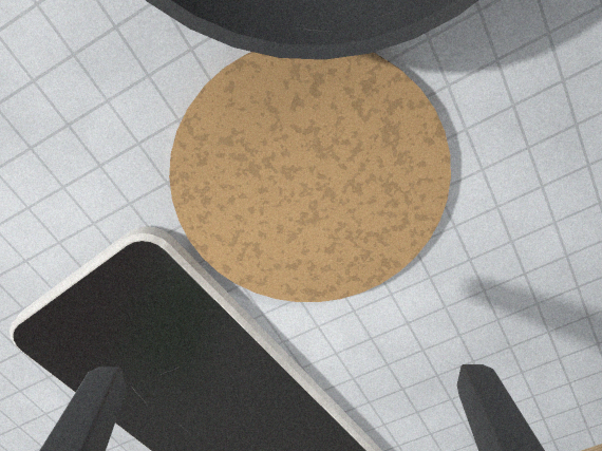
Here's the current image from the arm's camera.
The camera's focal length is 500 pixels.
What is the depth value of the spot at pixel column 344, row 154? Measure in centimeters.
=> 15.5 cm
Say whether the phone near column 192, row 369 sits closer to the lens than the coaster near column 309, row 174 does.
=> No
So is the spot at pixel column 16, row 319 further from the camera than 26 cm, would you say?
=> No
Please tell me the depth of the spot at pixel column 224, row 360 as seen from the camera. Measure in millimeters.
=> 187 mm
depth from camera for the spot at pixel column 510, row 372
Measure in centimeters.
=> 20.3 cm
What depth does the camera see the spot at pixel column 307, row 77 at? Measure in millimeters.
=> 144 mm
